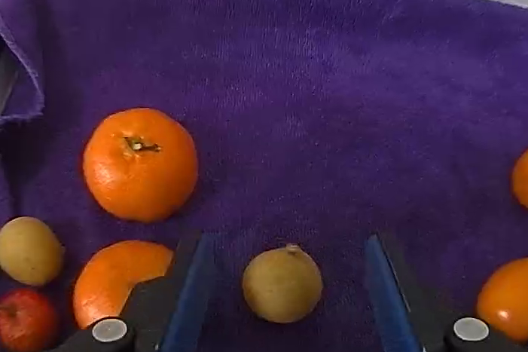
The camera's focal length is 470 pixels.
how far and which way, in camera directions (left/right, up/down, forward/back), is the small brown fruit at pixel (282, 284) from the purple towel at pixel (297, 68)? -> left by 0.6 centimeters / down by 7.9 centimeters / back by 9.1 centimeters
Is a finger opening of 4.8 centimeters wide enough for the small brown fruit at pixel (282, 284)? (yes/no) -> yes
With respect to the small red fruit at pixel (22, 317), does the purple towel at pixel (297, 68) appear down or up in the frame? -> up
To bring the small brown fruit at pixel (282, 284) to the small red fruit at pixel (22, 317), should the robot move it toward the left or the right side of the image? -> left
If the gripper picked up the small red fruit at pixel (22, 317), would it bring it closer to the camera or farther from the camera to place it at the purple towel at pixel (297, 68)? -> farther
